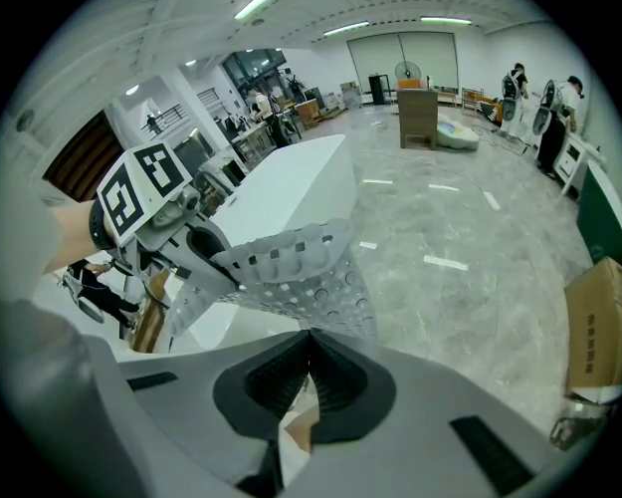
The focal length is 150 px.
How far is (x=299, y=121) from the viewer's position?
390.6 cm

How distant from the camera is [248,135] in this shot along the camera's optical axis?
2375 mm

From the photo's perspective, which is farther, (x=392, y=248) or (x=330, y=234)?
(x=392, y=248)

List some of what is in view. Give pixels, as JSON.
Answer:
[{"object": "mat", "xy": [303, 277]}]

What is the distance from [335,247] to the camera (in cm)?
14.3

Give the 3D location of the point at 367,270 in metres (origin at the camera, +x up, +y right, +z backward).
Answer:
(-0.139, 0.374, -0.948)

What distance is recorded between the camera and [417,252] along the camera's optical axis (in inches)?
34.84

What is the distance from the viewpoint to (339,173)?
0.945 meters

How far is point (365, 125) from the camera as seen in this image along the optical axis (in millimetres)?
2728

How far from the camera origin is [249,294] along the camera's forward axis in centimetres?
19.2

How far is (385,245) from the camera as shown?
1003 millimetres

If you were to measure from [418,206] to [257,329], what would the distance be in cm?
141.0

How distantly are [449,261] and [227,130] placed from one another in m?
4.030

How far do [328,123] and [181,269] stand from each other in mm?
5387

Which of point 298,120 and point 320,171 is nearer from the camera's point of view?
point 320,171

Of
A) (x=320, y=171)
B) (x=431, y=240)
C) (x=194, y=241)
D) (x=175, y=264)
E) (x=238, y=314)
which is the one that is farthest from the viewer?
(x=431, y=240)

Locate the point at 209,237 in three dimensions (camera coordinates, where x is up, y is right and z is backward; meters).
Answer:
(0.017, -0.137, -0.181)

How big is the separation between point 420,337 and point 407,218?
850mm
